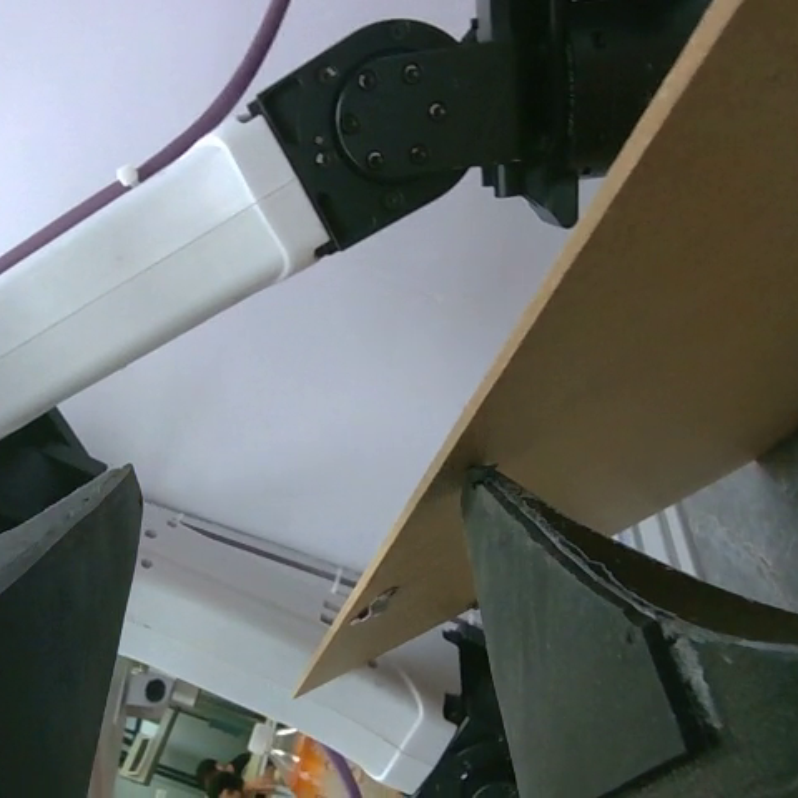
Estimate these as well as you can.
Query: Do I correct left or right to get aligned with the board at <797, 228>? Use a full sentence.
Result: Relative to the gripper, the board at <797, 228> is on the right.
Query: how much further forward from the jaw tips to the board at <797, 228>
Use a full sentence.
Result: Ignoring sideways offset, the board at <797, 228> is ahead of the fingertips along the tool axis by 32 mm.
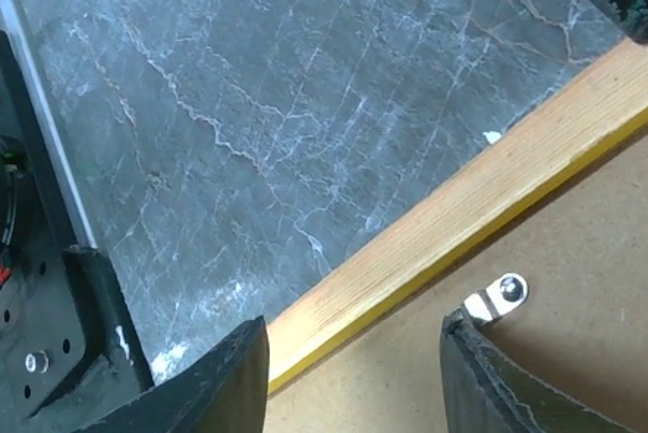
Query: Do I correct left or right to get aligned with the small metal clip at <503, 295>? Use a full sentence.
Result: Relative to the gripper, the small metal clip at <503, 295> is on the right.
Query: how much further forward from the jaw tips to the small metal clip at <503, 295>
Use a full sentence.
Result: Ignoring sideways offset, the small metal clip at <503, 295> is ahead of the fingertips along the tool axis by 5 mm.
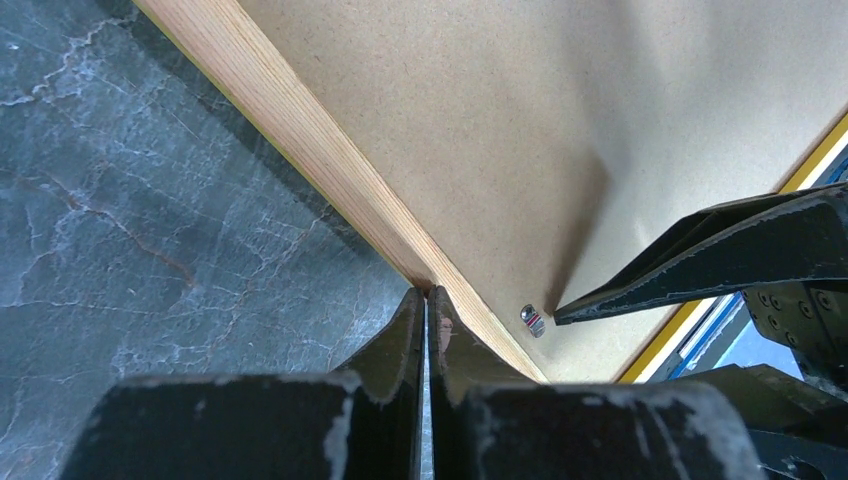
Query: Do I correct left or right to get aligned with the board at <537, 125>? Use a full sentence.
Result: Relative to the gripper, the board at <537, 125> is on the right.
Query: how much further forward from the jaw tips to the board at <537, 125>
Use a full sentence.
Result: Ignoring sideways offset, the board at <537, 125> is ahead of the fingertips along the tool axis by 52 mm.
